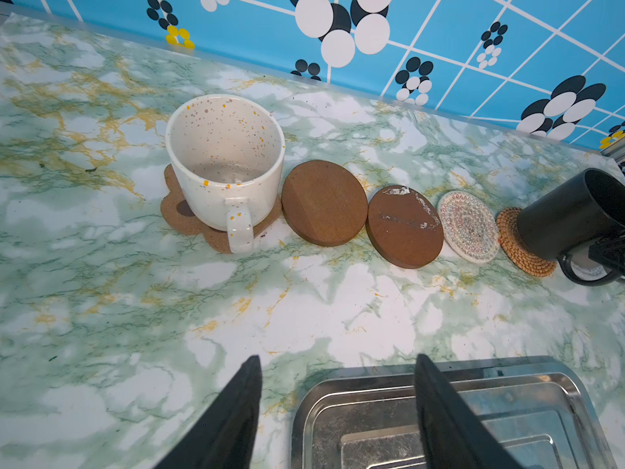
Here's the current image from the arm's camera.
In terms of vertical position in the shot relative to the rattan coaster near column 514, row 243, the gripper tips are further down.
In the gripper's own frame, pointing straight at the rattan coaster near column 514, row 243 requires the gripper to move down.
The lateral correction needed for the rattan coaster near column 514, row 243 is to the right.
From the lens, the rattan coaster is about 39 cm away.
